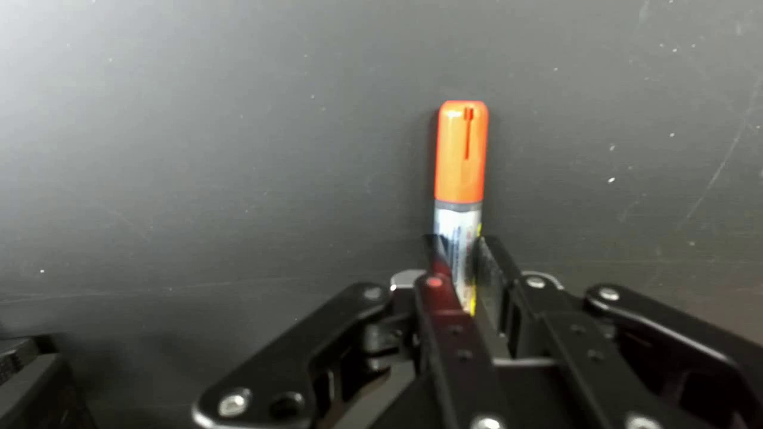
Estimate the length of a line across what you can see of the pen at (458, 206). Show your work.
Physical size ≈ 1.9 cm
Edges: (434, 205), (482, 208)
Size in pixels = √((482 - 434)² + (208 - 205)²) = 48 px
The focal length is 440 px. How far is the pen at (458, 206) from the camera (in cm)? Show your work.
Distance = focal length × physical size / size in pixels = 440 × 1.9 / 48 = 17.4 cm
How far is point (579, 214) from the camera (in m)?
0.184
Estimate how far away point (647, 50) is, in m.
0.167
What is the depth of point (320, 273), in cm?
18.7
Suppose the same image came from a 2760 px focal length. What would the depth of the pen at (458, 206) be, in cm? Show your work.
Distance = focal length × physical size / size in pixels = 2760 × 1.9 / 48 = 109.2 cm
